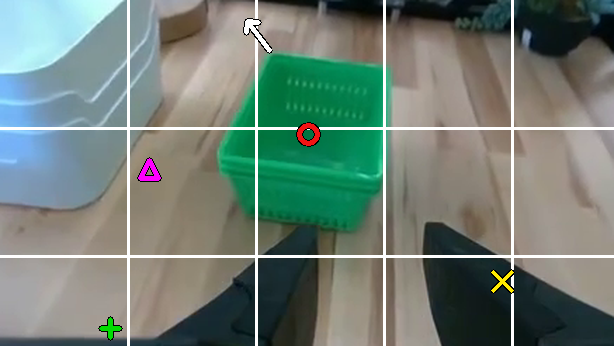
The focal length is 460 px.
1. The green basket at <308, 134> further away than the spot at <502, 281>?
yes
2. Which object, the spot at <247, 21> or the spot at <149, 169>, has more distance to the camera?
The spot at <247, 21> is further away.
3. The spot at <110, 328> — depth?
The camera is 29.8 centimetres from the spot at <110, 328>.
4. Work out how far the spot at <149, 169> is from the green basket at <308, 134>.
Around 14.9 centimetres, point to point.
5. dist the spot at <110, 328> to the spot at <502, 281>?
The distance is about 28.7 centimetres.
